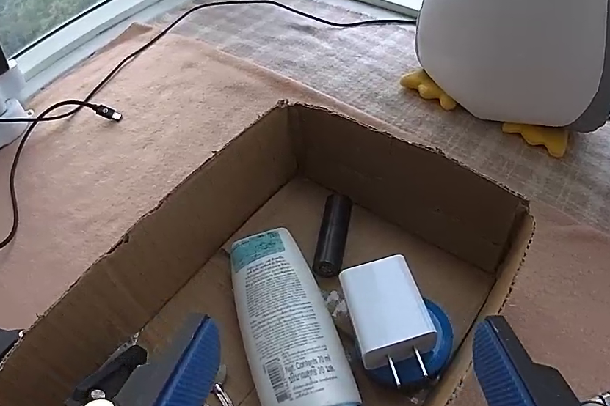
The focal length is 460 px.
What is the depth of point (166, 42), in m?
0.46
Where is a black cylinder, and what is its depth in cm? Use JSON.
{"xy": [336, 212], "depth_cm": 27.3}
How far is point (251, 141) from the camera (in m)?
0.27
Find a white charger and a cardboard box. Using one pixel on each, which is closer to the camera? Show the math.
White charger: at (389, 314), depth ≈ 20.3 cm
Cardboard box: at (462, 231), depth ≈ 25.7 cm
Comparison: 20.3 < 25.7
Closer: white charger
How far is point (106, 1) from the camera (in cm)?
49.5
